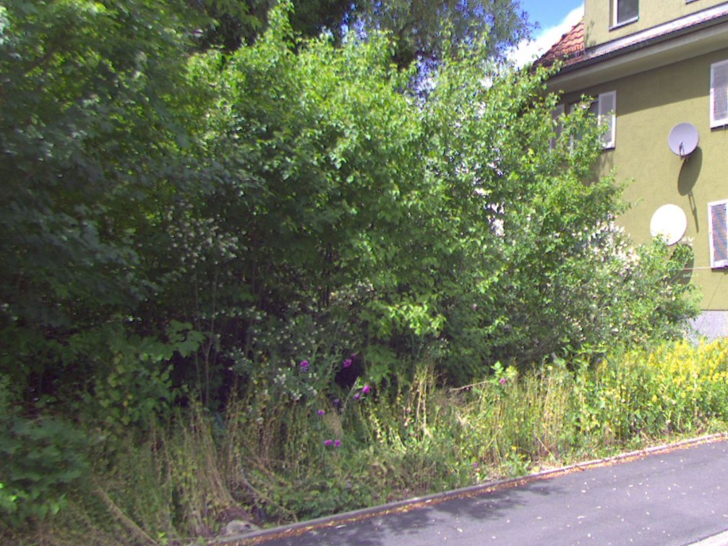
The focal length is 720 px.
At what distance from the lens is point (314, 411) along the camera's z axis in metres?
6.02

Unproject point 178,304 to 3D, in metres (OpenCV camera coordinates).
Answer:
(-1.56, 0.26, 6.36)

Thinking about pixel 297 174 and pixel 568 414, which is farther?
pixel 568 414

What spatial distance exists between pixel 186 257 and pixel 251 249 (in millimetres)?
1472

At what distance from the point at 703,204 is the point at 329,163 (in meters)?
10.6

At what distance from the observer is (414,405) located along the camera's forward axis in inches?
245

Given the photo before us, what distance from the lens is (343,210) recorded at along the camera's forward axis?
6279 mm

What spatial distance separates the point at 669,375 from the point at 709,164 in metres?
7.95

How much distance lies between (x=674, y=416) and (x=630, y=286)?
380 centimetres

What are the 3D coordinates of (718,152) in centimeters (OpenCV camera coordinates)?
(716, -236, 1386)

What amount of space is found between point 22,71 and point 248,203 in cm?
251

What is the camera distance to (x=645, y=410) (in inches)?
291

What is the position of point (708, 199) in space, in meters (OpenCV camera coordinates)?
(7.03, -1.46, 14.00)

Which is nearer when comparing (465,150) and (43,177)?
(43,177)

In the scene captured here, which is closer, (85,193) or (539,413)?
(85,193)

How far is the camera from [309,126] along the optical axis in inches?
235

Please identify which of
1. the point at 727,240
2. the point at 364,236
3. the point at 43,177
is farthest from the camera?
the point at 727,240

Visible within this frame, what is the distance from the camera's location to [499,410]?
6385 millimetres

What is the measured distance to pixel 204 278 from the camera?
6387 millimetres

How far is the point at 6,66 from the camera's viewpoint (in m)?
3.77

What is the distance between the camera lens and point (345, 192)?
6732 mm

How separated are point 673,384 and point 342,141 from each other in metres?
4.57

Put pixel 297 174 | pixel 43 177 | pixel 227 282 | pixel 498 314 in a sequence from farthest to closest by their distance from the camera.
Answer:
pixel 498 314 → pixel 227 282 → pixel 297 174 → pixel 43 177
